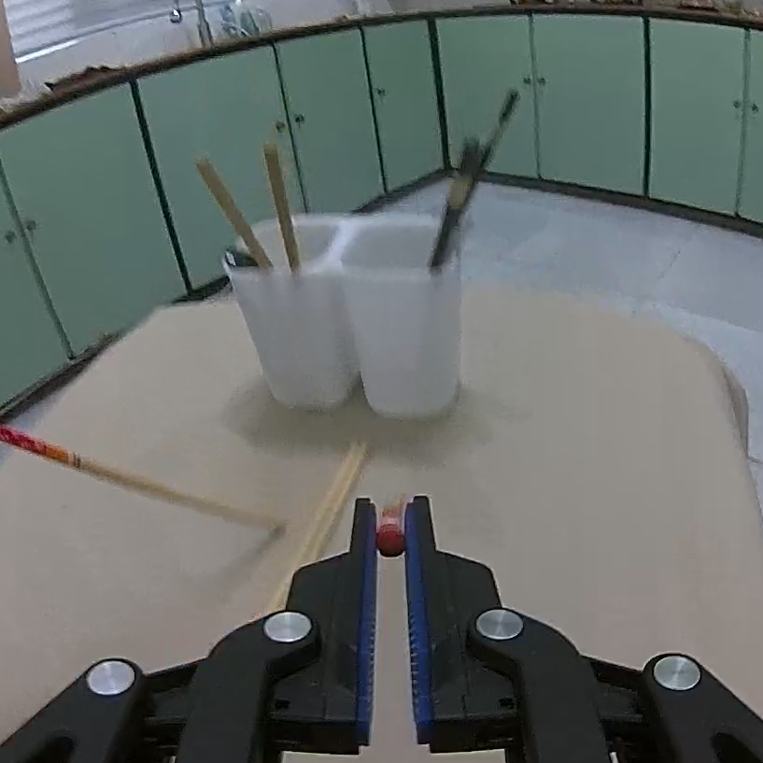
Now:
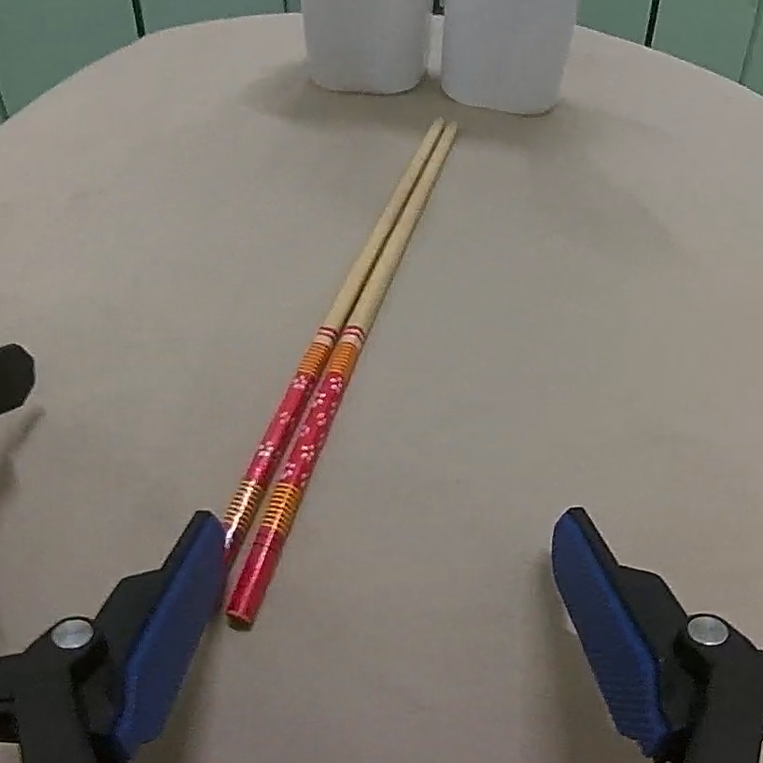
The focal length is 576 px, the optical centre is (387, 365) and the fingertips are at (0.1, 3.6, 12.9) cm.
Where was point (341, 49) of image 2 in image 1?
[287, 377]
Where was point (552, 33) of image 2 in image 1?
[439, 359]
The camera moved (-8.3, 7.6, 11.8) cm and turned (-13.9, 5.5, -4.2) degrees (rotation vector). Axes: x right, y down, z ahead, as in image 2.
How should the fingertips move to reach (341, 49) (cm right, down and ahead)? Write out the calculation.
Match in image 1: (287, 377)
Lens distortion: too large to triangulate
Depth by eye ≈ 27.7 cm
Right of the camera ≈ -2.5 cm
Down from the camera ≈ -17.1 cm
Offset = (right, down, depth) - fingertips = (-2.5, -17.1, 27.7) - (0.1, 3.6, 12.9) = (-2.6, -20.7, 14.8) cm
Is that point where the fingertips would close? no
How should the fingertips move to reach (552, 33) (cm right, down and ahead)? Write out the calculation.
Match in image 1: (439, 359)
Lens distortion: too large to triangulate
Depth by eye ≈ 24.7 cm
Right of the camera ≈ 8.3 cm
Down from the camera ≈ -16.8 cm
Offset = (right, down, depth) - fingertips = (8.3, -16.8, 24.7) - (0.1, 3.6, 12.9) = (8.2, -20.4, 11.8) cm
Is that point where the fingertips would close? no
